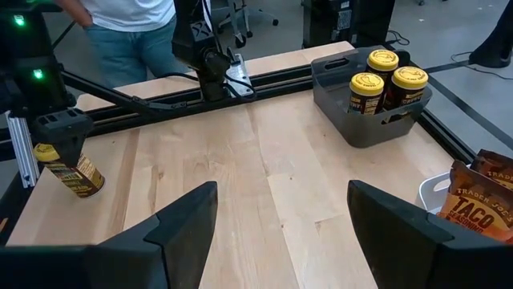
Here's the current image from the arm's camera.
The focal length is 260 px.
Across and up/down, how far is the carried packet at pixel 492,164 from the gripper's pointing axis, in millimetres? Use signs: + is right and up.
[237, -58]
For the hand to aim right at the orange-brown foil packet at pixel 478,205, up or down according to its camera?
down
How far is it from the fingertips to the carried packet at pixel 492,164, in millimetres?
287
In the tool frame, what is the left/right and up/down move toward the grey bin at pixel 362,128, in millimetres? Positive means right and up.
[160, -68]
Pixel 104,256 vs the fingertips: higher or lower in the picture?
lower
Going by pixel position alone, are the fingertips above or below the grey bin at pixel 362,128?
below
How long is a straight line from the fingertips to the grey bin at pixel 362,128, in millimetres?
355
